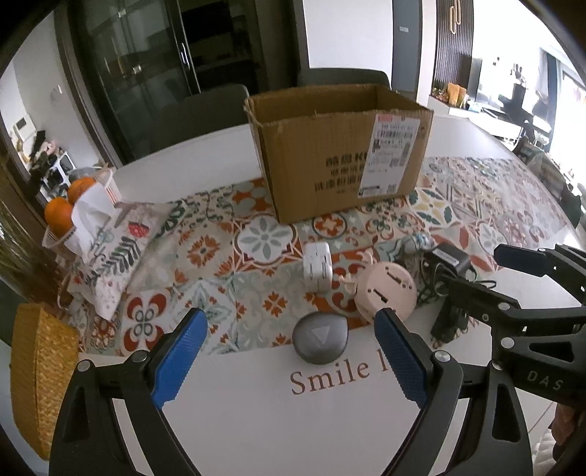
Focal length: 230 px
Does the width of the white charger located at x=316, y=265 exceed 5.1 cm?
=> No
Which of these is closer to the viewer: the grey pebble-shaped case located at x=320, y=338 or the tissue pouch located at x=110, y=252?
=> The grey pebble-shaped case
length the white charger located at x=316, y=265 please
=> About 6 cm
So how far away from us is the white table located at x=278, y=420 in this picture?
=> About 18 cm
